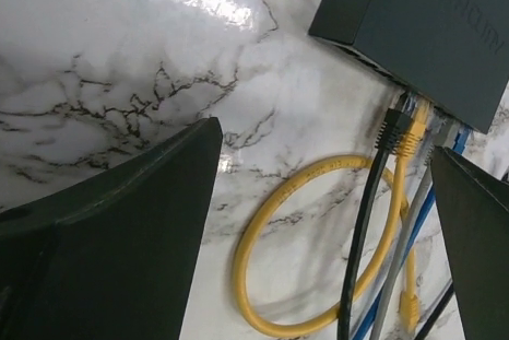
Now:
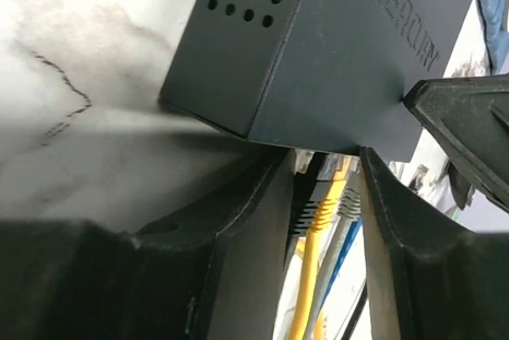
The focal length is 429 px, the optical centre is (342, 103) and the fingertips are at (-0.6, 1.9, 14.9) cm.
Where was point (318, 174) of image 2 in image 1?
[402, 108]
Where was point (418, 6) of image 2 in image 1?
out of view
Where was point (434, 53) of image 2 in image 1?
[499, 41]
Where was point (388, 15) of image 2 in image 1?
out of view
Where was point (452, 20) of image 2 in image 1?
out of view
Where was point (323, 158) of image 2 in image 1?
[406, 98]
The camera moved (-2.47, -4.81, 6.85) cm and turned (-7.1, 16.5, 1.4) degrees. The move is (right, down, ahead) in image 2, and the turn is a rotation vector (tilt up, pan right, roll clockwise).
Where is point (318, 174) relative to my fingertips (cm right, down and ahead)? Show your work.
In image 1: (402, 108)
Lens distortion: small
With the camera's turn undone = (402, 108) rotated by (7.1, -16.5, -1.4) degrees = (277, 54)
Shift in y = 54 - 174 = -120 px
Pixels from centre = 54 - 103 = -49 px
Depth = (focal length × move down - pixels from centre × move ahead) / shift = (429 × (-4.81) - (-49) × 6.85) / (-120) = (-2063.49 - (-335.65)) / (-120) = -1727.84 / (-120) = 14.4 cm
Right of the camera = (x - centre x) × depth / focal length = (318 - 342) × 14.4 / 429 = -0.8 cm
Down from the camera = (y - centre y) × depth / focal length = (174 - 103) × 14.4 / 429 = 2.4 cm
Offset = (right, down, depth) - fingertips = (-0.8, 2.4, 14.4) - (-0.6, 1.9, 14.9) = (-0.2, 0.5, -0.5) cm
Between the fingers? yes
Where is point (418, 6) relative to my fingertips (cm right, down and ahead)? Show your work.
In image 1: out of view, so can't triangulate
Estimated depth ≈ 15.3 cm
Right of the camera = (x - centre x) × depth / focal length = (418 - 342) × 15.3 / 429 = 2.7 cm
Down from the camera = (y - centre y) × depth / focal length = (6 - 103) × 15.3 / 429 = -3.5 cm
Offset = (right, down, depth) - fingertips = (2.7, -3.5, 15.3) - (-0.6, 1.9, 14.9) = (3.3, -5.4, 0.4) cm
Between the fingers? no
